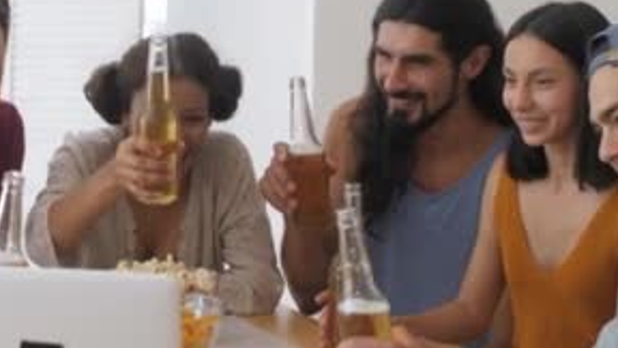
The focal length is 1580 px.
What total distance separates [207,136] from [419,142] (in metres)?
0.38

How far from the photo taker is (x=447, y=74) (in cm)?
279

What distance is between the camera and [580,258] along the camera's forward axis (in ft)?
7.81

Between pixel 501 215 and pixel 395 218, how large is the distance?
12.9 inches

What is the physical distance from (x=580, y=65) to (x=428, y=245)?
1.62ft

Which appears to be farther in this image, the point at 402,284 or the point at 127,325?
the point at 402,284

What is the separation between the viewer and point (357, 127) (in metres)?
2.87

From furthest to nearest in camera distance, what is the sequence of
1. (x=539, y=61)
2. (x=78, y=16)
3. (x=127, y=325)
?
(x=78, y=16), (x=539, y=61), (x=127, y=325)

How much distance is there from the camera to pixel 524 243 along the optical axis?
2.47m

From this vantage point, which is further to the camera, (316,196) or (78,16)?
(78,16)

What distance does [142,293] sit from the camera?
4.71 feet

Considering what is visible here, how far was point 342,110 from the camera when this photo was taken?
2979 millimetres

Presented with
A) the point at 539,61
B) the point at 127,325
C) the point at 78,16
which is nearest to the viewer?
the point at 127,325

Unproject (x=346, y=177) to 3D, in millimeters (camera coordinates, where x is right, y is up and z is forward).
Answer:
(68, -6, 2863)

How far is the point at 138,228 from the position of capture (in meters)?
2.76

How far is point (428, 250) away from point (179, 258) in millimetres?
438

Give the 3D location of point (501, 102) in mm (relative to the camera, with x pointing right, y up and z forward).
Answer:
(346, 130, 2846)

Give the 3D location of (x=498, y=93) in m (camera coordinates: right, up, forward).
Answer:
(0.34, 0.14, 2.84)

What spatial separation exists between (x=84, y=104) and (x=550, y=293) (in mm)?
2212

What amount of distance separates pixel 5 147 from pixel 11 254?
81cm

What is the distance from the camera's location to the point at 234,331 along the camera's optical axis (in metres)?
2.37

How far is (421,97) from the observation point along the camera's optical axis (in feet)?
9.09
